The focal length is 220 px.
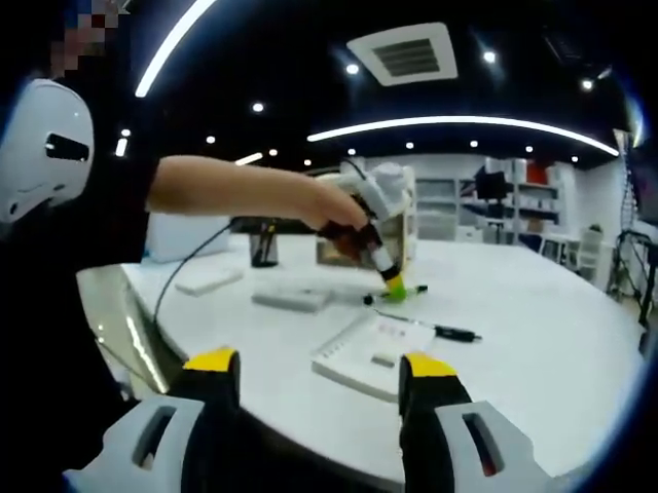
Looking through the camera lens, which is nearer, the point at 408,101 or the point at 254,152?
the point at 408,101

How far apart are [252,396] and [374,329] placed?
143 mm

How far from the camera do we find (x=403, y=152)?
187.16 inches

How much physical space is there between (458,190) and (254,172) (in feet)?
16.868

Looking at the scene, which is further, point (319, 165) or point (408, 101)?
point (319, 165)

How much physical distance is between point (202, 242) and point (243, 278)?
467 mm

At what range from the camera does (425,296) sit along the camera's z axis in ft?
1.089

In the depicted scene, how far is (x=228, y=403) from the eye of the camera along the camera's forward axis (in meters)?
0.066

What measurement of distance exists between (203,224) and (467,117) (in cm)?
390.1

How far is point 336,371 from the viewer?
0.159m

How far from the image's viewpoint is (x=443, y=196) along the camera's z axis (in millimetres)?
4347

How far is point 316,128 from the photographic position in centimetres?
391.1

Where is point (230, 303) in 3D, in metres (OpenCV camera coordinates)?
(-0.152, 0.081, 0.332)

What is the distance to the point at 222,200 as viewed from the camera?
0.246 metres

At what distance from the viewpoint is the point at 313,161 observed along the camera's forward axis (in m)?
5.363

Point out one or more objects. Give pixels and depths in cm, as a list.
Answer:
- pen cup (263, 248): 57.7 cm

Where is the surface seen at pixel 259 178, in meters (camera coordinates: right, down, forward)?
(-0.079, -0.095, 0.254)

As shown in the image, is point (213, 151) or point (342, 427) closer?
point (342, 427)
